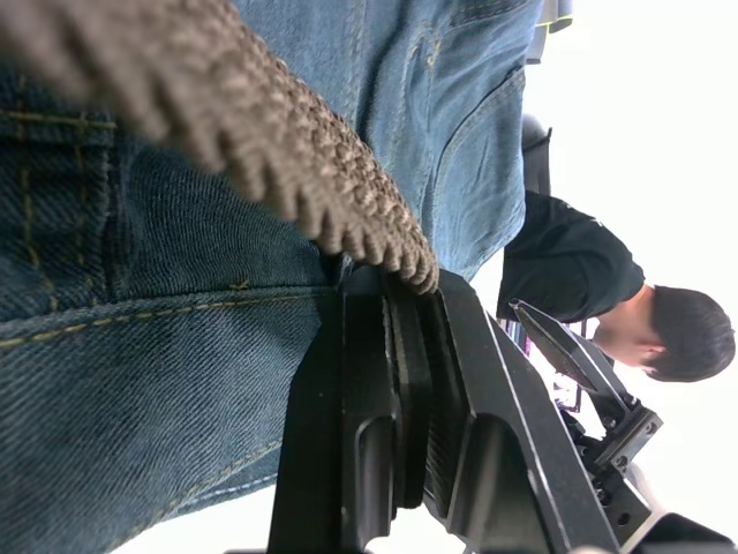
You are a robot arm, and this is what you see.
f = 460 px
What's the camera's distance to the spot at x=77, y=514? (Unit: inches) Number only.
2.9
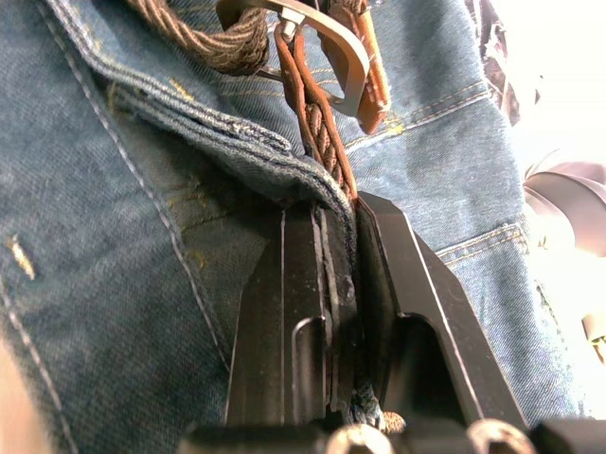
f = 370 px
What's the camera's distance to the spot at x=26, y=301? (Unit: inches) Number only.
2.7
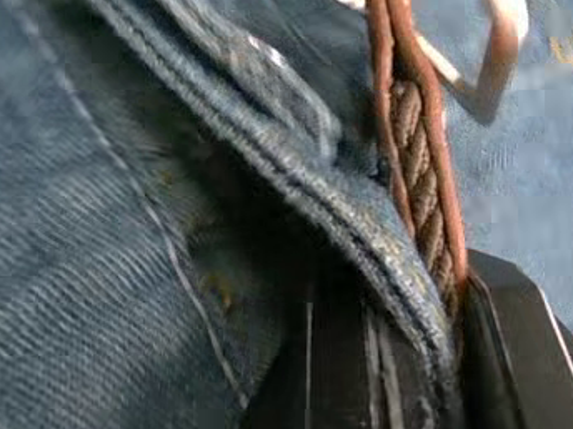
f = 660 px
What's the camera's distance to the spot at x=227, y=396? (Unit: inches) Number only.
3.4
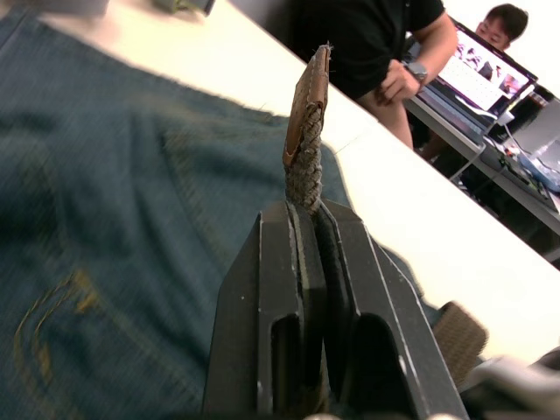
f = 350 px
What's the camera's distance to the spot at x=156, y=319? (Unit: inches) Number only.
6.5
